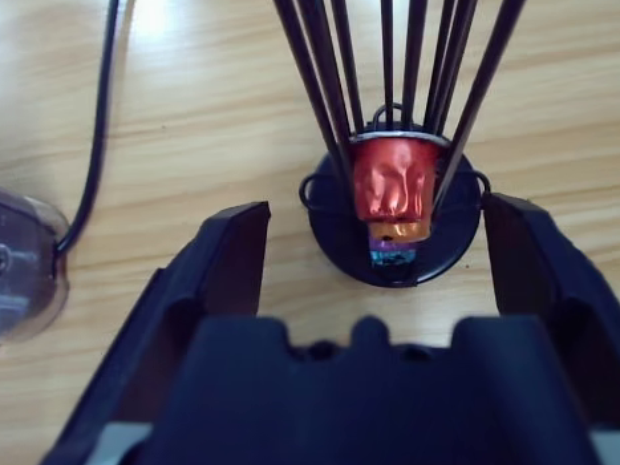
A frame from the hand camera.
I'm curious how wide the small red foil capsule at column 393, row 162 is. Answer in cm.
2.7 centimetres
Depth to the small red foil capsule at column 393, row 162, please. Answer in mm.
125 millimetres
